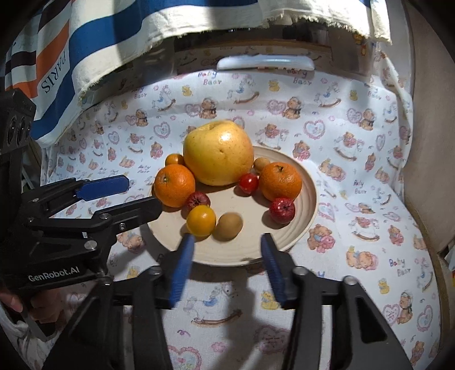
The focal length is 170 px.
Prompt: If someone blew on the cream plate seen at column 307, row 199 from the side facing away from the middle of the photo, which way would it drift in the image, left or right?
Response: left

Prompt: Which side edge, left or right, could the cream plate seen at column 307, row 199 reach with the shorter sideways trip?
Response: right

